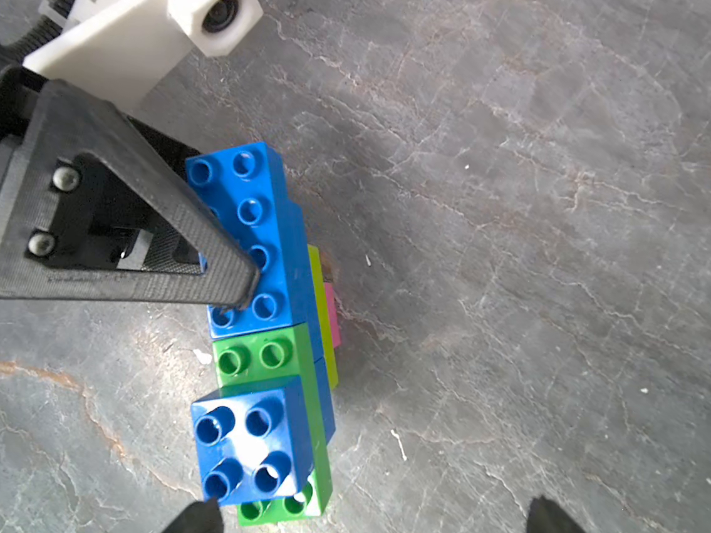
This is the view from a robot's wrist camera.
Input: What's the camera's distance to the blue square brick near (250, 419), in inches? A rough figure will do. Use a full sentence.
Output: The distance between the lens and the blue square brick near (250, 419) is 5 inches.
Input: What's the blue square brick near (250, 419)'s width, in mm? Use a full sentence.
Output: The estimated width of the blue square brick near (250, 419) is 36 millimetres.
